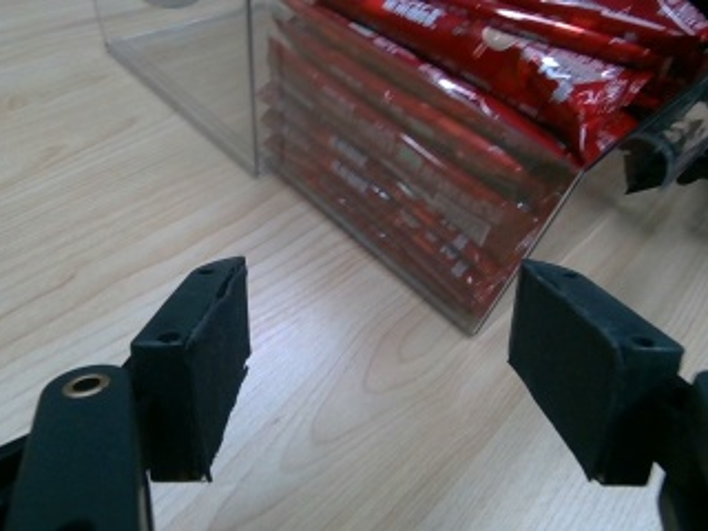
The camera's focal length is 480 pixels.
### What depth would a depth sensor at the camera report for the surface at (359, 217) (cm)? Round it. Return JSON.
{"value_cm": 23}

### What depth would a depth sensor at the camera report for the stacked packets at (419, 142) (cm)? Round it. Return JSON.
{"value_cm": 19}

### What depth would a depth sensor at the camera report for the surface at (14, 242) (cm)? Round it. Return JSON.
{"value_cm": 22}

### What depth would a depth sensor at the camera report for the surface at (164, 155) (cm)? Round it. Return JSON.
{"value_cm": 27}

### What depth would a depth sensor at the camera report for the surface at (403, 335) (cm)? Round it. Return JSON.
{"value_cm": 21}

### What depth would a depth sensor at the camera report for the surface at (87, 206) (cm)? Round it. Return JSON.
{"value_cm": 24}

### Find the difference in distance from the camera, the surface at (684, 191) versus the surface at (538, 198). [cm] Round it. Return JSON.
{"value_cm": 15}

